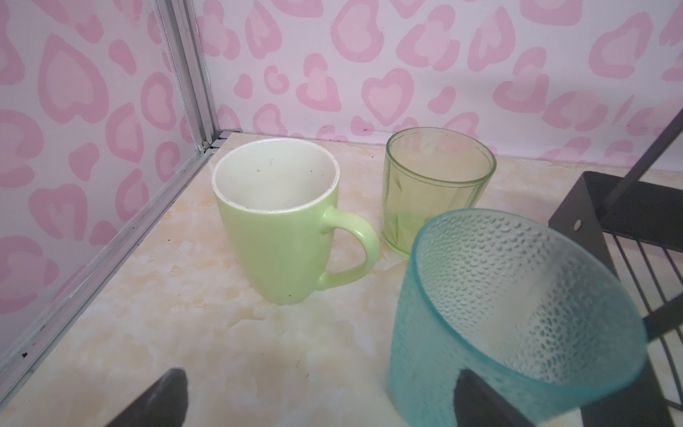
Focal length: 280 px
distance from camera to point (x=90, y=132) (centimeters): 28.2
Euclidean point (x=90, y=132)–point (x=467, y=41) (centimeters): 45.5
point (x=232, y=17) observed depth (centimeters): 38.5
